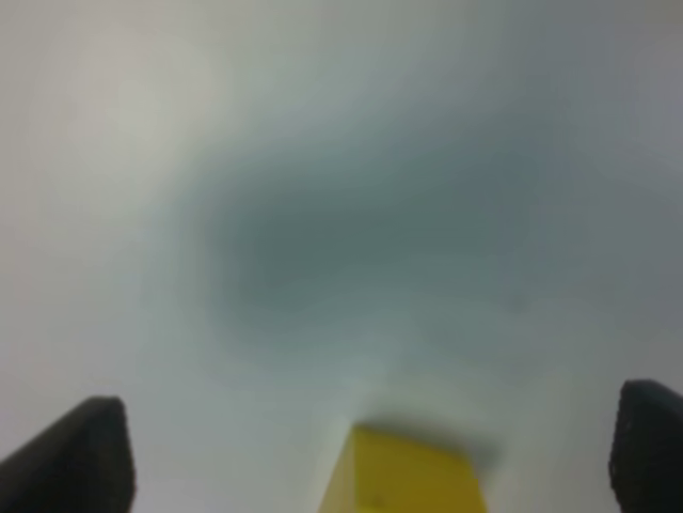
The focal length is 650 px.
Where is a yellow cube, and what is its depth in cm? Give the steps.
Location: (406, 476)
Opposite edges: (334, 469), (473, 469)
Apparent span = 473 - 334 = 139 px
True span ~ 4.4 cm
Depth = focal length * true span / apparent span = 650 * 4.4 / 139 = 20.6 cm
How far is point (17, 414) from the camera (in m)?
0.19
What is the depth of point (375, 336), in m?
0.19
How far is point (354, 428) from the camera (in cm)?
20.5
